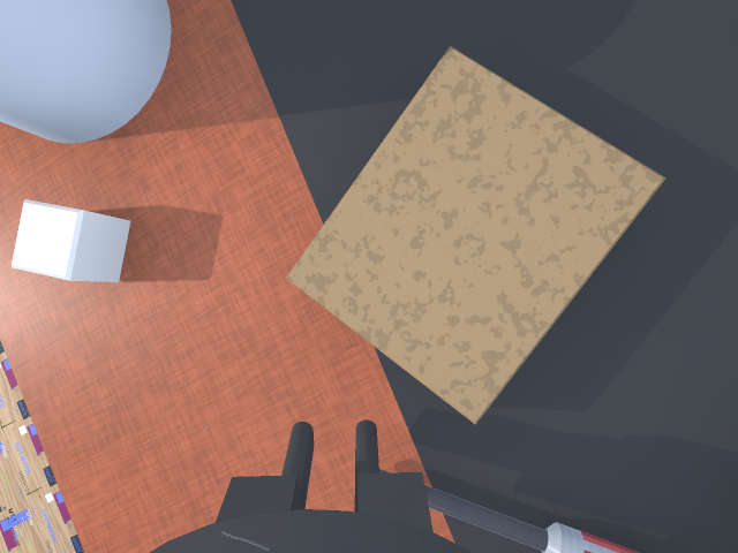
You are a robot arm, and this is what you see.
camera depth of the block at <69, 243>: 6.2 inches.
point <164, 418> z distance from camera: 7.0 inches.
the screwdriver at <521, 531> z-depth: 5.6 inches.
